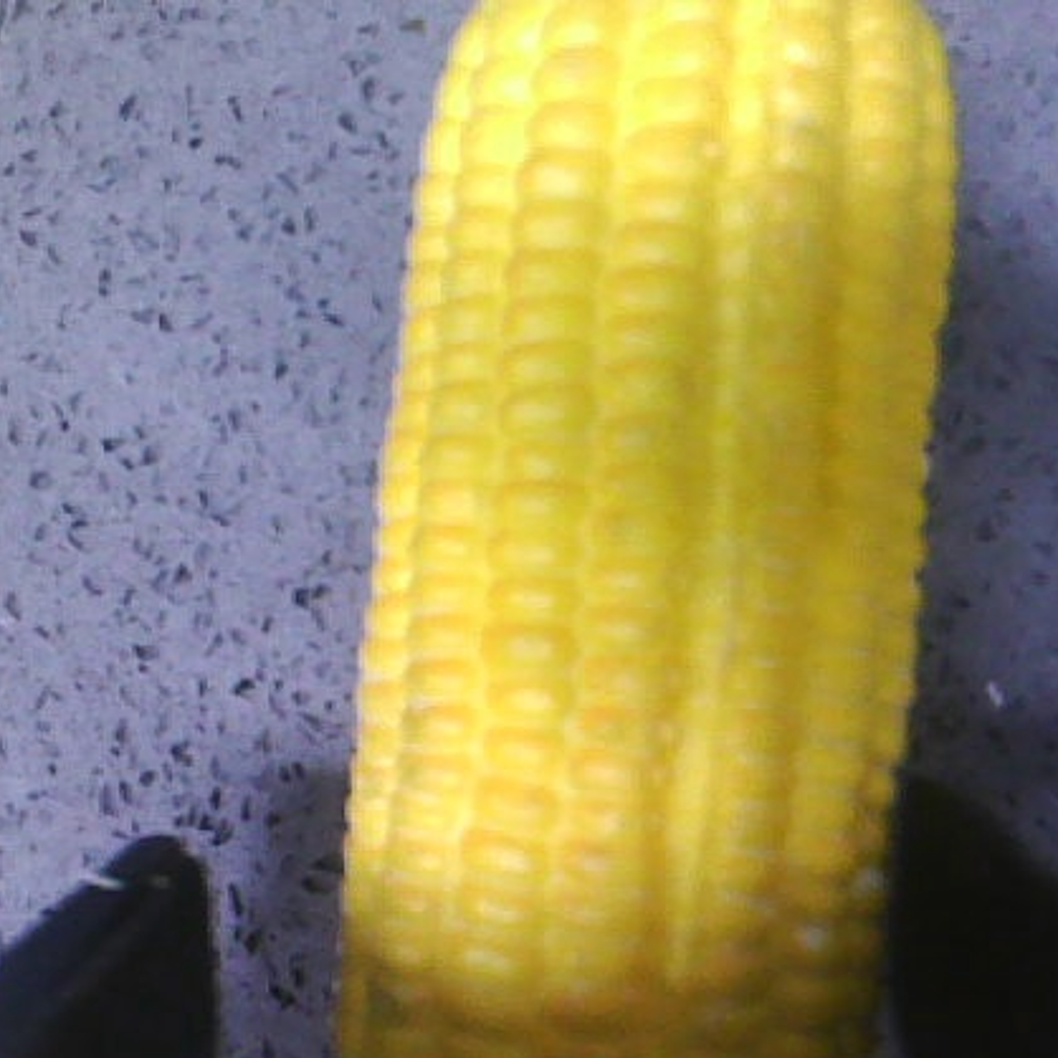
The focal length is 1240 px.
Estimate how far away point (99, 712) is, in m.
0.143
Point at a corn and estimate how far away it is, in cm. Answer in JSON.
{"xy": [636, 664], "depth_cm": 9.8}
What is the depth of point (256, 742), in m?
0.142
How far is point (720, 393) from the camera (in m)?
0.100
